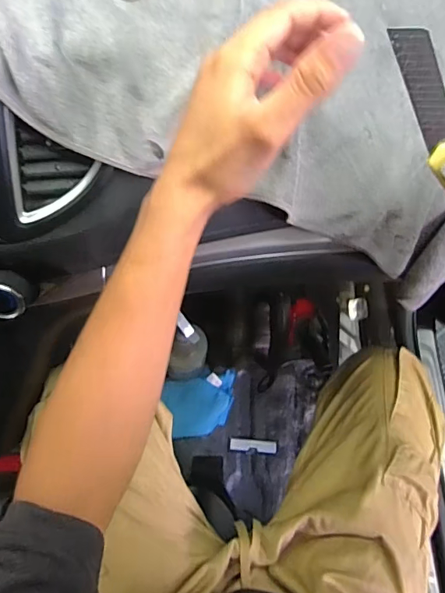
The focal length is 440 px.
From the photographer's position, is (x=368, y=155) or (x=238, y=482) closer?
(x=368, y=155)

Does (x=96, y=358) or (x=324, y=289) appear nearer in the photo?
(x=96, y=358)

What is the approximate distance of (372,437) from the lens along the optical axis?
575 mm

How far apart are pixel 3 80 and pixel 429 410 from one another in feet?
2.066

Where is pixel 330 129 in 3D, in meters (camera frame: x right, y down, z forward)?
(0.084, -0.130, 0.334)

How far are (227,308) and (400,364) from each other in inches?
12.26

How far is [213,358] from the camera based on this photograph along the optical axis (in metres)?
0.831

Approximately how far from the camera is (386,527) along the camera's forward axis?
1.716ft

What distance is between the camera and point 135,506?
0.502 meters

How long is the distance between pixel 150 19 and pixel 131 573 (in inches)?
20.32

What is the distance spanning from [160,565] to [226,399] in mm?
443

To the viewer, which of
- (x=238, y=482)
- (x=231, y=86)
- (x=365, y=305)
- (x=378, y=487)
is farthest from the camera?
(x=365, y=305)

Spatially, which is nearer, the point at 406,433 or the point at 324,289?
the point at 406,433

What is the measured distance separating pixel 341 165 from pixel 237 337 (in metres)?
0.497

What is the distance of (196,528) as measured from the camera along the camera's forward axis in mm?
523

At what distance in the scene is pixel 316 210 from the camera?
36.3cm

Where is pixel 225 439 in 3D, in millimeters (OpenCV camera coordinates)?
(5, 289, 916)

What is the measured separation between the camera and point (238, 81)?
0.720ft

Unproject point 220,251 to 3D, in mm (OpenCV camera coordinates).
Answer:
(-2, -44, 414)

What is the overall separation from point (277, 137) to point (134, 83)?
150 mm

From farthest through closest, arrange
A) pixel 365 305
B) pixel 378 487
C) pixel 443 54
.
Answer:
1. pixel 365 305
2. pixel 378 487
3. pixel 443 54

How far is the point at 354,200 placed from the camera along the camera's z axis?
36.7 centimetres

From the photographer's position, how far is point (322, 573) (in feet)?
1.667
